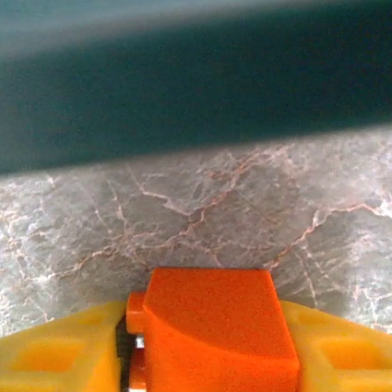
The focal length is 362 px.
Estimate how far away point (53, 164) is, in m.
0.08
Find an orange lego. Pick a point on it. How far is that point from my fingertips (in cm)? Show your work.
Where the fingertips would meet: at (200, 317), depth ≈ 9.3 cm
Orange lego: at (214, 327), depth ≈ 7.2 cm
Forward = object depth - fingertip depth = 7.2 - 9.3 = -2.1 cm
Right of the fingertips ≈ 0.3 cm
Down from the fingertips ≈ -0.6 cm
Distance = √(forward² + right² + down²) = √((-2.1)² + 0.3² + (-0.6)²) = 2.2 cm
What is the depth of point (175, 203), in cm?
8.6
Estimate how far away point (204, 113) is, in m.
0.08
